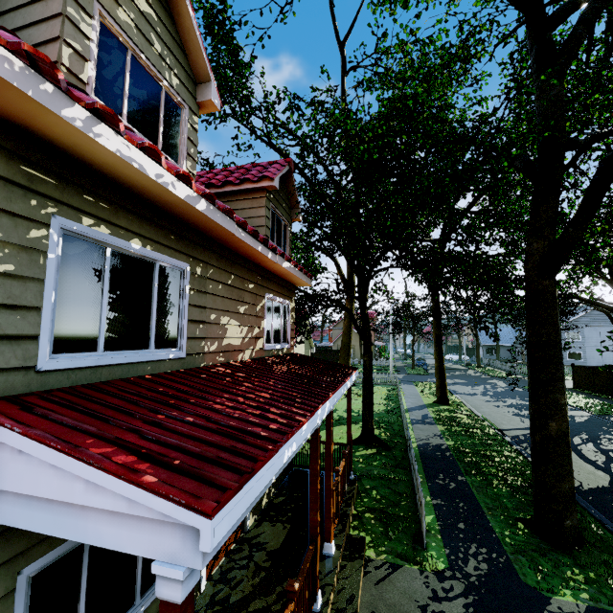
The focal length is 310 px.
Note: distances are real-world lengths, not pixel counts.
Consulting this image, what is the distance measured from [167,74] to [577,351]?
62.3 m

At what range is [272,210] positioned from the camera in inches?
327

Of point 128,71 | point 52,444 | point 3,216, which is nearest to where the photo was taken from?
point 52,444

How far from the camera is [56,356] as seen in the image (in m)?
2.83

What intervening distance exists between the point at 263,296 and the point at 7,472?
5.75 metres

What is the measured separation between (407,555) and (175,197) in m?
7.76

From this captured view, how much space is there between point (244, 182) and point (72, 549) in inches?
289

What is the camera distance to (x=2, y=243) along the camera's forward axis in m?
2.43

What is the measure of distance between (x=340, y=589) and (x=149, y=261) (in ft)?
19.9

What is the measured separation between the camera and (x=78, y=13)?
3043mm

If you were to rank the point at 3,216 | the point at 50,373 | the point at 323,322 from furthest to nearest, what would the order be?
the point at 323,322 > the point at 50,373 > the point at 3,216

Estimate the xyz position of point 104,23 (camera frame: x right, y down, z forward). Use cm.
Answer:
(-222, -312, 338)

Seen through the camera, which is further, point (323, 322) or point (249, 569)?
point (323, 322)

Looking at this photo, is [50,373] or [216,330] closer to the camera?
[50,373]

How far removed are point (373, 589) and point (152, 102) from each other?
27.8 feet

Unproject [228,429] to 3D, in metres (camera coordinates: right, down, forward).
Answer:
(-0.69, 1.09, 2.72)

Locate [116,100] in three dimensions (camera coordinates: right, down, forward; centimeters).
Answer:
(-219, -238, 353)

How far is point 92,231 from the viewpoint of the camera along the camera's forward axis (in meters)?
3.15

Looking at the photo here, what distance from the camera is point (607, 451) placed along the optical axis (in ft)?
41.7

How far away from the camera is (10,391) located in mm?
2447

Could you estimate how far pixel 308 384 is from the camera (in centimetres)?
529

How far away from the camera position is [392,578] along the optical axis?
5699 mm
